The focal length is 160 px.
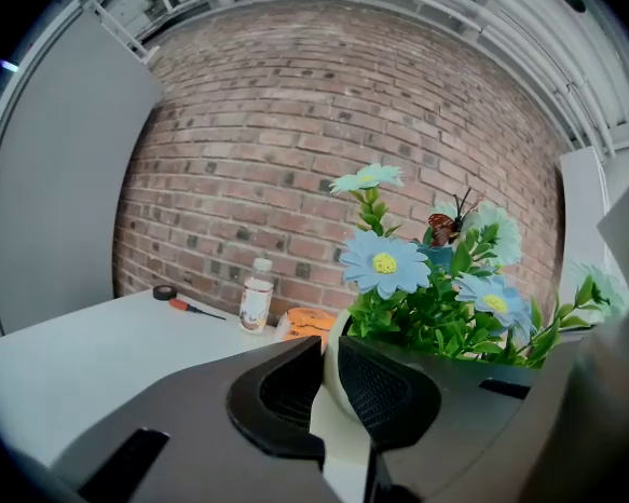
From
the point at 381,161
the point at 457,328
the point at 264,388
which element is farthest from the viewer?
the point at 381,161

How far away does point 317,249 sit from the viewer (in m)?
0.423

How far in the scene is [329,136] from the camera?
0.405 m

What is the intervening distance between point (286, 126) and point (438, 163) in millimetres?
469

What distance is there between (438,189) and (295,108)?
19.43 inches

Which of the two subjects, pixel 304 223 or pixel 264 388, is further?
pixel 304 223

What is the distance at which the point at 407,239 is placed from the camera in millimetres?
409

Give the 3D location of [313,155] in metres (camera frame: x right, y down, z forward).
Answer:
(-0.005, -0.260, 0.411)

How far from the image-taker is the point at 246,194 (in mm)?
425

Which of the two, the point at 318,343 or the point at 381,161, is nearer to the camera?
the point at 318,343

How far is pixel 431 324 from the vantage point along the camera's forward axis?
9.7 cm

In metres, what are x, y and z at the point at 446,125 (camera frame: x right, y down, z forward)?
(0.437, -0.436, 0.376)

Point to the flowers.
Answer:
[408, 272]

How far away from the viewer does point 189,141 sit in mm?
427

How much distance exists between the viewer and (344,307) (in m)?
0.426

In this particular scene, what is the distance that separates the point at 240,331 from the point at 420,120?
801mm

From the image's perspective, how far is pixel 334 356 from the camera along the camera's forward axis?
9.4 centimetres

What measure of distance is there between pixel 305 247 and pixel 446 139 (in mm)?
577
